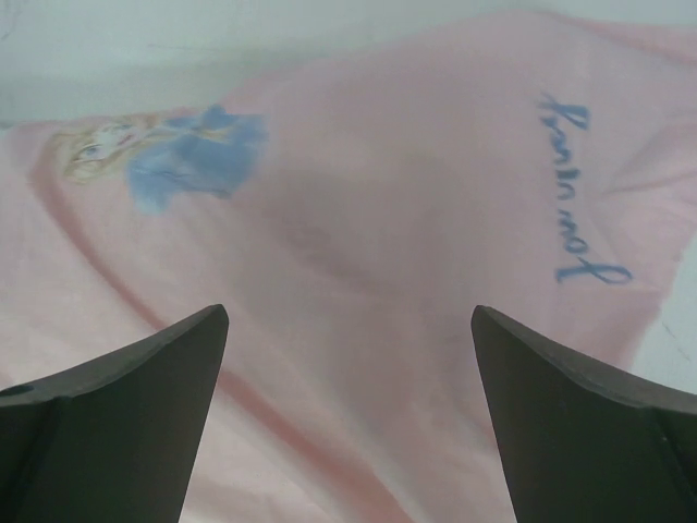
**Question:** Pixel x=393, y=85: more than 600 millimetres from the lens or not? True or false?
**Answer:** False.

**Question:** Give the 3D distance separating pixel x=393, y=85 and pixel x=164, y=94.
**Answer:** 203 millimetres.

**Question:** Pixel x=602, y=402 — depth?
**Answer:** 73 millimetres.

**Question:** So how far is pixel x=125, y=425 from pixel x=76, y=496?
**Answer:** 15 millimetres.

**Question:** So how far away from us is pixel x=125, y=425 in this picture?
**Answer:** 86 millimetres.

